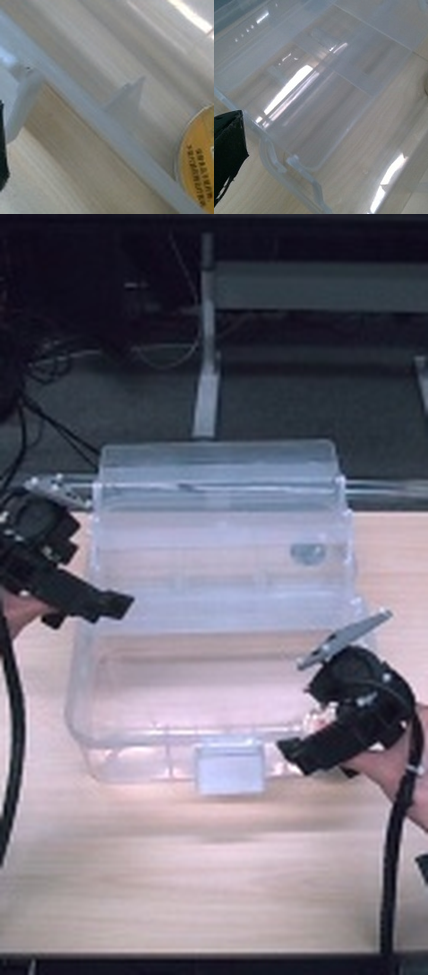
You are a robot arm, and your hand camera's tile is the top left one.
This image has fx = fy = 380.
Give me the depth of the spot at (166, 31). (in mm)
224 millimetres

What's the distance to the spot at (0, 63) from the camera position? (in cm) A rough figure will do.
12 centimetres

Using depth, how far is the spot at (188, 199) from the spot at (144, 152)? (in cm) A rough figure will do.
4 centimetres

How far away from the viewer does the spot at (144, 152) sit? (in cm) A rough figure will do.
21 centimetres

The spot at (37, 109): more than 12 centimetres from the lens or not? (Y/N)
Y

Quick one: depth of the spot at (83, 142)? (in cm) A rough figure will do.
21 centimetres

